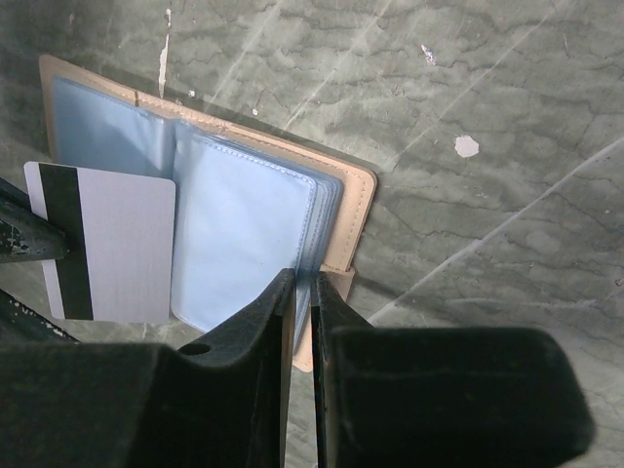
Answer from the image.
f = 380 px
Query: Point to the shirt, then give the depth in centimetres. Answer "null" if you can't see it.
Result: null
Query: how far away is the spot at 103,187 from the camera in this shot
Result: About 14.9 centimeters
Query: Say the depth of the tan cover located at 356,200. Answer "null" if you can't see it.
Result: About 13.9 centimeters
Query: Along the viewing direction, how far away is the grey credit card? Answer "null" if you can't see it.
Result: About 16.5 centimeters
